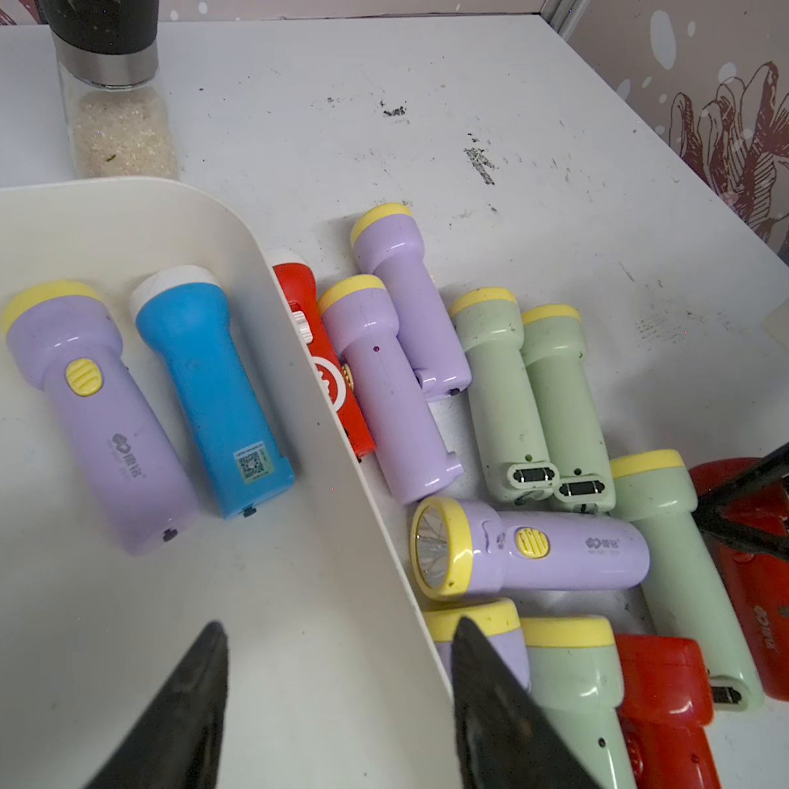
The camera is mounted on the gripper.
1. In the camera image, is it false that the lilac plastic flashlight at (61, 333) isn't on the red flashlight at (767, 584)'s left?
yes
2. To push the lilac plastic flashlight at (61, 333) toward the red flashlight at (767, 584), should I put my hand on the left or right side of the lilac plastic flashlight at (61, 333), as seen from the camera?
left
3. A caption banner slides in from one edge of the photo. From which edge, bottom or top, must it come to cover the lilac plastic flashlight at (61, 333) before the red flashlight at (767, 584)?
top
